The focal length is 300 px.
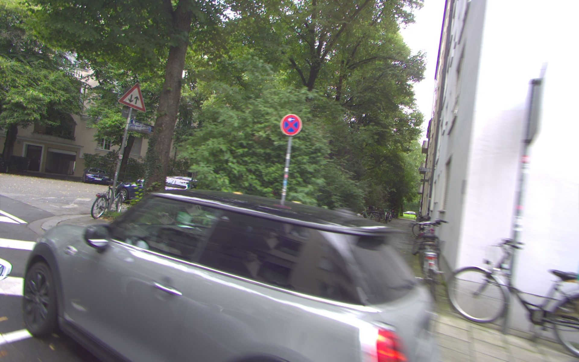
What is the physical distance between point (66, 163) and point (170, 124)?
4210 centimetres

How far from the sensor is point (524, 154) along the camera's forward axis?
396cm

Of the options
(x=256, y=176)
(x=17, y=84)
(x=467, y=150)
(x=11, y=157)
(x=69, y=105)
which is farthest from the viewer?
(x=11, y=157)

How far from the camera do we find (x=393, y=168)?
40.8 m

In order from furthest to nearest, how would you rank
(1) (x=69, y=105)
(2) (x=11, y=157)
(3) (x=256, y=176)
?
(2) (x=11, y=157), (1) (x=69, y=105), (3) (x=256, y=176)

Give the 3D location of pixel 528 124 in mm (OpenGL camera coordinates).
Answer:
(3131, 817, -3922)

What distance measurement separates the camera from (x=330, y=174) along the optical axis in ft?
37.7

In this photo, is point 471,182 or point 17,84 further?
point 17,84

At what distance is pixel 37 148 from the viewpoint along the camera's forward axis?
3219cm

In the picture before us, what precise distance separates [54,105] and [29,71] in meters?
2.76

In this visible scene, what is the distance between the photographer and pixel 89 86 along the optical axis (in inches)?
1084

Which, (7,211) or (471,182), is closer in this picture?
(471,182)

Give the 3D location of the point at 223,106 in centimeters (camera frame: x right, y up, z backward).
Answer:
(-153, 183, -681)

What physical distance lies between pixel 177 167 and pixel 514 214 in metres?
31.7

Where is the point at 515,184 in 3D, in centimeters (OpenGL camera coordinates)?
(308, 6, -409)

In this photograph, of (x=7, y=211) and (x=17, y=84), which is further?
(x=17, y=84)

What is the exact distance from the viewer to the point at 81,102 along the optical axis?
29.4 meters

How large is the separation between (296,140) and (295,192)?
111cm

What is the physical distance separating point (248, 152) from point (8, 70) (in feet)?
80.1

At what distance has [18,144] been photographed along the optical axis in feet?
97.9

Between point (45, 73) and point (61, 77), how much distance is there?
101 inches

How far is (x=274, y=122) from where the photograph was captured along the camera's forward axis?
6.37 metres

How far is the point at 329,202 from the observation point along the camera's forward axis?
10801mm
